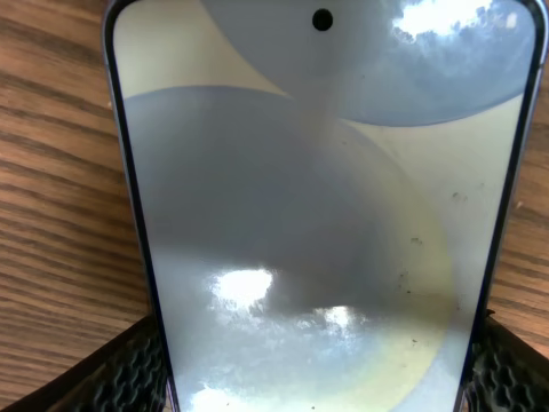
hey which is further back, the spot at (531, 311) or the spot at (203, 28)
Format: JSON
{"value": "spot at (531, 311)"}
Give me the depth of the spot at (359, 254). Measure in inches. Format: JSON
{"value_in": 3.0}
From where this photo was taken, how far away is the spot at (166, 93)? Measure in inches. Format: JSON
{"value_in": 2.6}
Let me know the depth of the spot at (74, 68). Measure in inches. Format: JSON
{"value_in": 3.0}
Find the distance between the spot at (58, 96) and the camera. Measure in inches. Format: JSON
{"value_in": 3.1}
